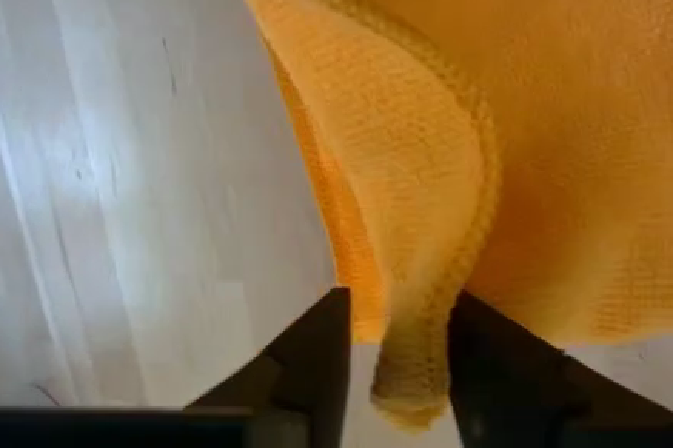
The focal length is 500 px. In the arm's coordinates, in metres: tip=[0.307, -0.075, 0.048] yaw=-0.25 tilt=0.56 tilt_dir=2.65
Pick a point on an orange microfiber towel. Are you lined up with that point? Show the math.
Orange microfiber towel: at (559, 94)
Spot straight below the gripper: (474, 246)
Error right in the image ≈ 0.024 m
Error up in the image ≈ 0.046 m
Image right, in the arm's axes = (cos(yaw), sin(yaw)) = (cos(-0.25), sin(-0.25)) = (0.969, -0.247)
Image up, in the arm's axes = (-sin(yaw), cos(yaw)) = (0.247, 0.969)
Move = error right × image right + error up × image up = 0.024 × (0.969, -0.247) + 0.046 × (0.247, 0.969) = (0.035, 0.039) m
Target = tip + move = (0.307, -0.075) + (0.035, 0.039) = (0.342, -0.036) m
Length of the move = √(0.035² + 0.039²) = 0.052 m
Lined up (within 0.02 m)? 0.052 ≥ 0.02, so no
